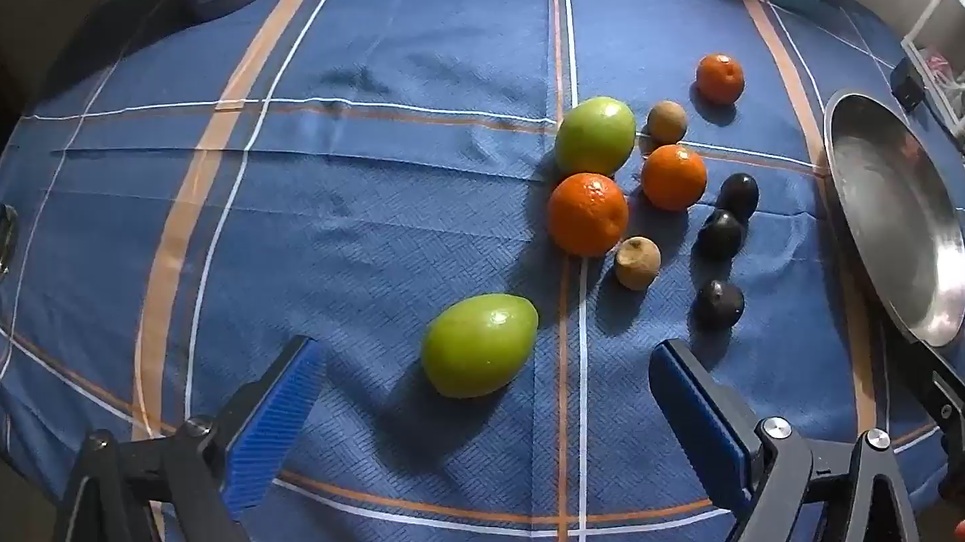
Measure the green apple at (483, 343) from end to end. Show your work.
Actual size ≈ 4.9 cm
Endpoints: (422, 364), (537, 326)
Size in pixels = √((537 − 422)² + (364 − 326)²) = 121 px
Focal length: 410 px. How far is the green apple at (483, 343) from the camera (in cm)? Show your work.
Distance from the camera = focal length × actual size / size in pixels = 410 × 4.9 / 121 = 16.6 cm
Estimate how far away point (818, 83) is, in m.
0.275
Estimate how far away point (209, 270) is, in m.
0.192
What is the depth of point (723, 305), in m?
0.175
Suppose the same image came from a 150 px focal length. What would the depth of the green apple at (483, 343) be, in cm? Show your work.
Distance from the camera = focal length × actual size / size in pixels = 150 × 4.9 / 121 = 6.1 cm
